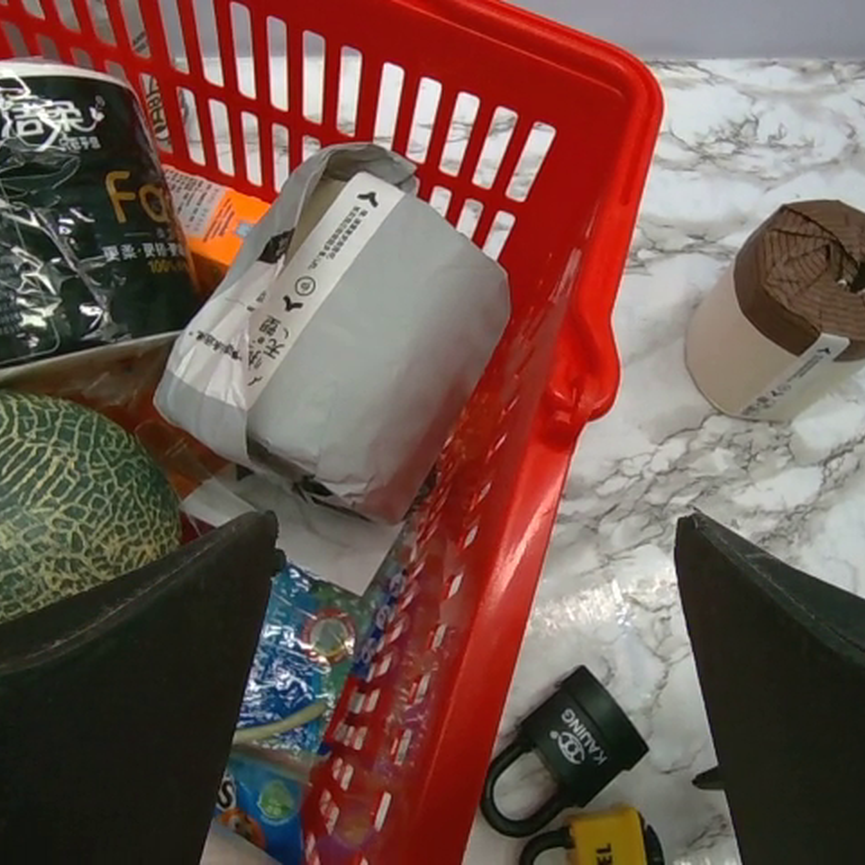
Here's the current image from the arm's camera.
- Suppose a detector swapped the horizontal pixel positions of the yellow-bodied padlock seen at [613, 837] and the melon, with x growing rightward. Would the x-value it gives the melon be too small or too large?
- Too large.
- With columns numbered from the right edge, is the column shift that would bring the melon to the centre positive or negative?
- Negative.
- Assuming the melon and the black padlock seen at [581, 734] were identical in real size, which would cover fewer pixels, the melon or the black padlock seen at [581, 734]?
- The black padlock.
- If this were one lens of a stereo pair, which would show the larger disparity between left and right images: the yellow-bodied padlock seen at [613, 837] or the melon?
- The melon.
